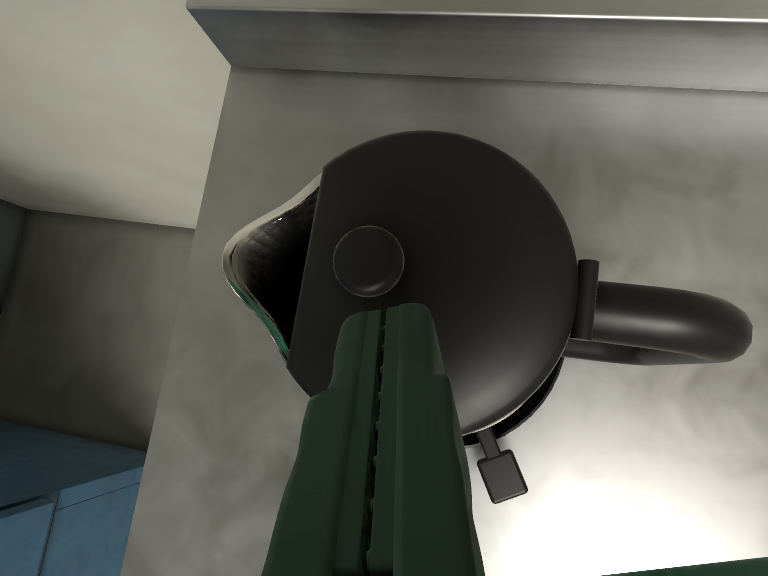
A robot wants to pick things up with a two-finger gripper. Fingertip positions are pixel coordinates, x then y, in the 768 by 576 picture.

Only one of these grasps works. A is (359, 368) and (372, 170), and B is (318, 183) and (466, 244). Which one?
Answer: A

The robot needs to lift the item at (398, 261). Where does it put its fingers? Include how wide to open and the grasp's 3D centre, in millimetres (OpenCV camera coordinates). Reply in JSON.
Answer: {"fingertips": [[312, 297], [429, 238]], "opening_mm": 46, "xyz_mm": [-4, -7, 175]}

